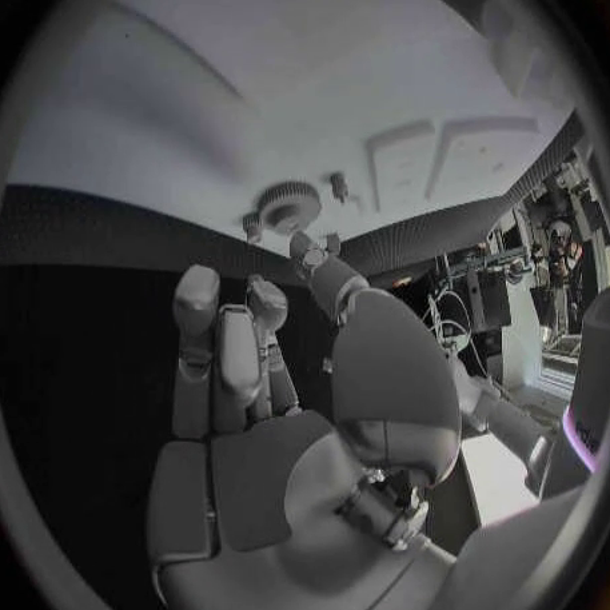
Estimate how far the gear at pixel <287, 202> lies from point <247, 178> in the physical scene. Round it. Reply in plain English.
Roughly 4 cm in a straight line.

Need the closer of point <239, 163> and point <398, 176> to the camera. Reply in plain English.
It looks like point <239, 163> is nearer.

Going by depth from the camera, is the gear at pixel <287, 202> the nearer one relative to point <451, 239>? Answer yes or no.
yes

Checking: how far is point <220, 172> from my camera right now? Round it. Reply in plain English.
Around 11 cm.

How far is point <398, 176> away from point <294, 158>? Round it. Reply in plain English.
Somewhere around 10 cm.

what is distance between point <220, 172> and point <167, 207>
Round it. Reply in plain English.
approx 6 cm

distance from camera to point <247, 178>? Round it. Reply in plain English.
Estimated at 12 cm.

